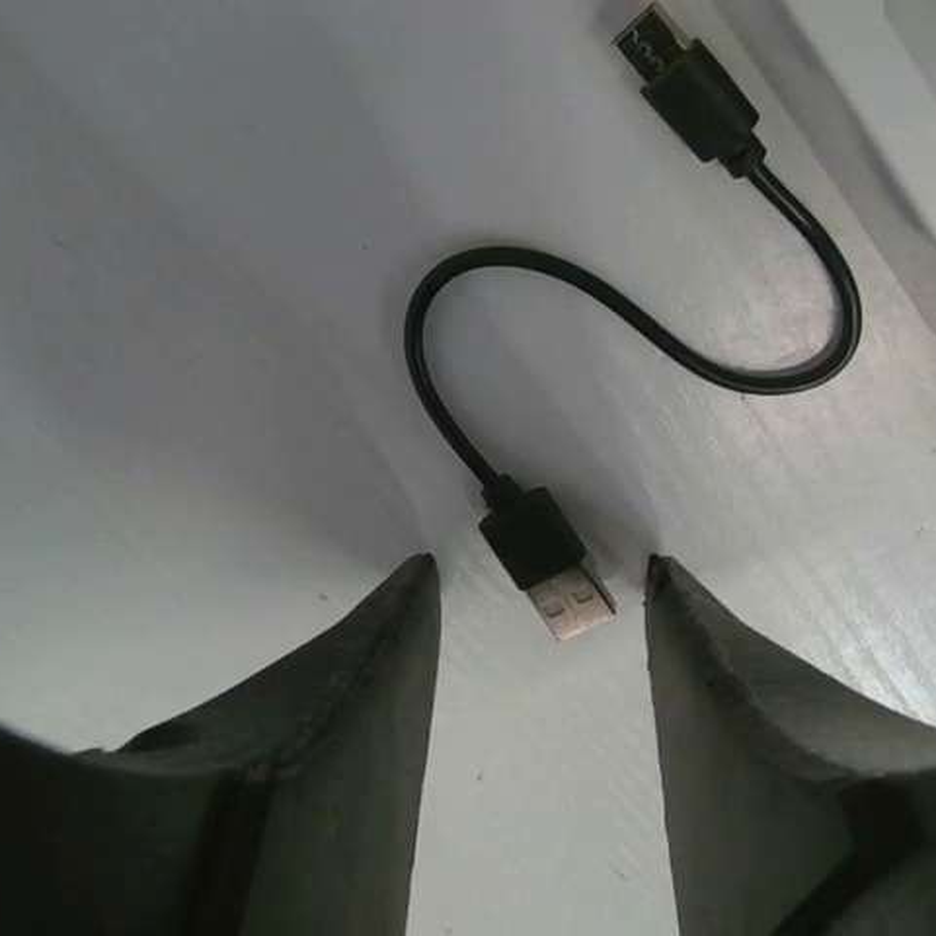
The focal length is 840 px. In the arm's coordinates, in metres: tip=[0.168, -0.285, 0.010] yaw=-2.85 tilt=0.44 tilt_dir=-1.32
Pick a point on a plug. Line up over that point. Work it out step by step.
Plug: at (525, 527)
Where the gripper would land: (541, 570)
Offset right in the picture ~ -0.002 m
Offset up in the picture ~ 0.010 m
Picture right, in the arm's axes = (cos(yaw), sin(yaw)) = (cos(-2.85), sin(-2.85)) = (-0.958, -0.287)
Picture up, in the arm's axes = (-sin(yaw), cos(yaw)) = (0.287, -0.958)
Move = offset right * picture right + offset up * picture up = -0.002 * (-0.958, -0.287) + 0.010 * (0.287, -0.958) = (0.005, -0.009) m
New position = tip + move = (0.168, -0.285) + (0.005, -0.009) = (0.173, -0.294) m
Length of the move = sqrt(0.005**2 + (-0.009)**2) = 0.010 m
Lined up already (within 0.02 m)? 0.010 < 0.02, so yes
